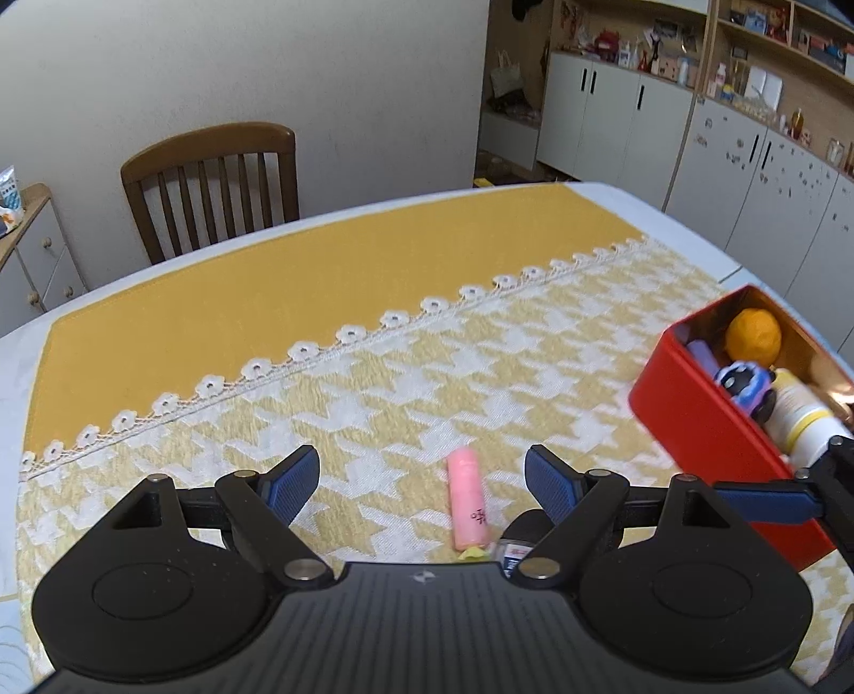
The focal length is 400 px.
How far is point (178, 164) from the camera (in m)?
0.727
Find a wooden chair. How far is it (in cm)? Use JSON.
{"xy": [213, 147], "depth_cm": 73.1}
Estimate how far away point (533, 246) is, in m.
0.385
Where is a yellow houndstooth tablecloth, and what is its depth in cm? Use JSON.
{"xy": [374, 395], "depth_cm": 24.5}
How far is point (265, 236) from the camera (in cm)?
37.9
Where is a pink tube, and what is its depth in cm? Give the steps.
Location: (468, 497)
Edge pixels: (449, 505), (485, 501)
Size in the image = √((485 - 449)² + (505 - 501)²) = 36 px
True size ≈ 1.8 cm
Distance from the camera = focal length · true size / size in the image = 400 · 1.8 / 36 = 20.0 cm
